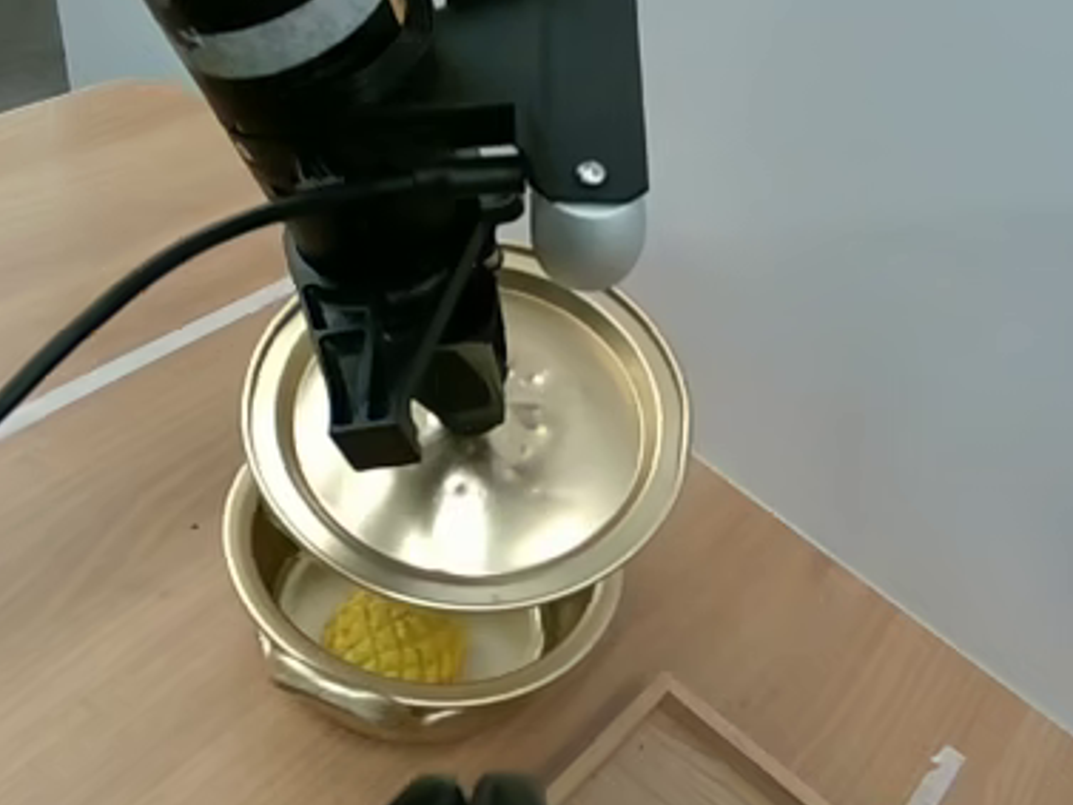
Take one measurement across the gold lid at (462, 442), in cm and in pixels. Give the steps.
Physical size ≈ 16.9 cm
Opposite edges: (262, 492), (685, 387)
Size in the image = sqrt((685 - 262)^2 + (492 - 387)^2) = 436 px
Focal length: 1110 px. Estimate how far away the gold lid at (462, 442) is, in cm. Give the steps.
Depth = focal length * physical size / size in the image = 1110 * 16.9 / 436 = 43.0 cm
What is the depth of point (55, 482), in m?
0.52
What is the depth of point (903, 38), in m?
0.44
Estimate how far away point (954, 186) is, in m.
0.46
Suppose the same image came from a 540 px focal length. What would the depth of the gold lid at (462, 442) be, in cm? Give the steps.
Depth = focal length * physical size / size in the image = 540 * 16.9 / 436 = 20.9 cm
